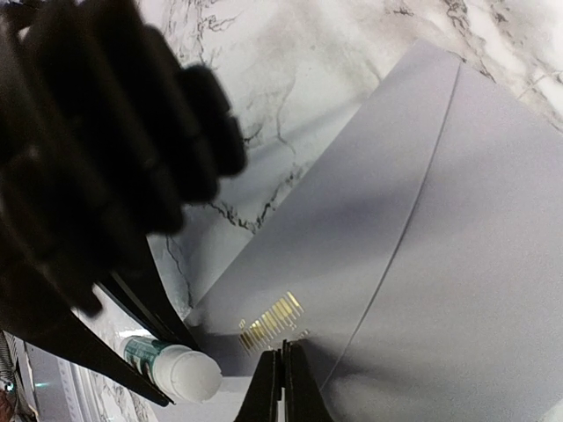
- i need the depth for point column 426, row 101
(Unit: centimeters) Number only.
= 8.3
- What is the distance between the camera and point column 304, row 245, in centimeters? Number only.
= 10.2
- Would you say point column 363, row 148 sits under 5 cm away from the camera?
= no
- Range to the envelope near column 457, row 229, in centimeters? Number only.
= 7.4
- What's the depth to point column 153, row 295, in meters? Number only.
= 0.100
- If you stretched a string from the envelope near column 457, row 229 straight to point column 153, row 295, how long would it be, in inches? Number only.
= 4.0
